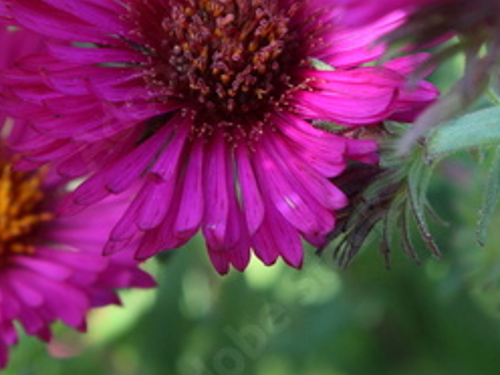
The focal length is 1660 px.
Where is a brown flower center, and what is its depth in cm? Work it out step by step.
Position in the image: (224, 47)
Edges: (140, 11), (301, 83)
Size in the image = sqrt((301 - 140)^2 + (83 - 11)^2) = 176 px
Real size: about 1.6 cm
Distance from the camera = focal length * real size / size in the image = 1660 * 1.6 / 176 = 15.1 cm
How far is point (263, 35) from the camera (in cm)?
14.6
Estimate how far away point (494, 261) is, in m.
0.17
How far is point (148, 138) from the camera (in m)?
0.14
